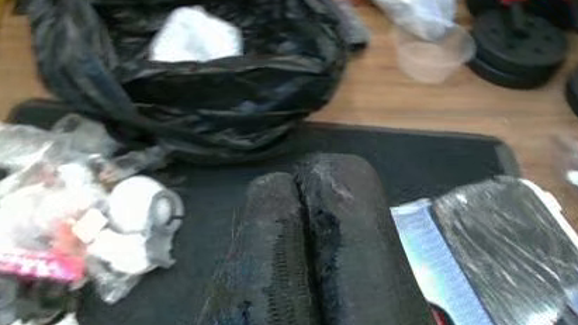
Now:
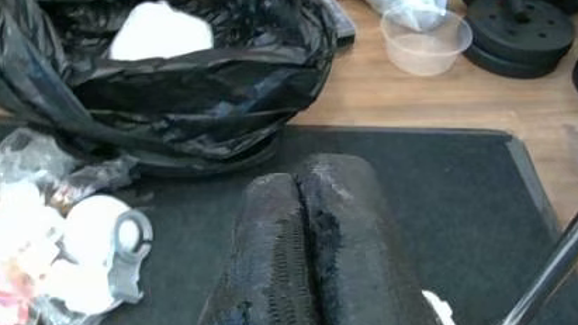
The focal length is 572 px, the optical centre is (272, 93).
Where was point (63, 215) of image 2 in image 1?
[109, 191]
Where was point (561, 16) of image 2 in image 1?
[558, 33]
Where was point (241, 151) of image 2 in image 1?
[261, 144]
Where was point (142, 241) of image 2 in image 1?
[174, 216]
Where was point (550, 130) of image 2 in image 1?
[537, 138]
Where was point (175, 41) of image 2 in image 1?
[208, 45]
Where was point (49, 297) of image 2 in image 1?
[98, 258]
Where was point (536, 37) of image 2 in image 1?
[532, 52]
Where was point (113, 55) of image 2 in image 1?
[155, 56]
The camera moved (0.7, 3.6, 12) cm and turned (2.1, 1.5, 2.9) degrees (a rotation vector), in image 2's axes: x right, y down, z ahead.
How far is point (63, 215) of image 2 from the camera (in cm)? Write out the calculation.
Same point in image 1: (109, 191)
Lens distortion: small
Without the rotation = (109, 191) rotated by (-2.1, -1.5, -2.9) degrees = (97, 222)
Disparity in x = 97 − 63 = 34 px
Pixels from centre = 97 − 272 = -175 px
Depth = (focal length × move right − pixels from centre × move ahead) ÷ disparity = (572 × 0.7 − (-175) × 12) ÷ 34 = (400.4 − (-2100)) ÷ 34 = 2500.4 ÷ 34 = 73.5 cm
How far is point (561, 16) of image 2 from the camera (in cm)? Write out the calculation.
Same point in image 1: (558, 33)
Lens distortion: small
Without the rotation = (558, 33) rotated by (-2.1, -1.5, -2.9) degrees = (536, 41)
Disparity in x = 536 − 561 = -25 px
Pixels from centre = 536 − 272 = 264 px
Depth = (focal length × move right − pixels from centre × move ahead) ÷ disparity = (572 × 0.7 − 264 × 12) ÷ (-25) = (400.4 − 3168) ÷ (-25) = -2767.6 ÷ (-25) = 110.7 cm
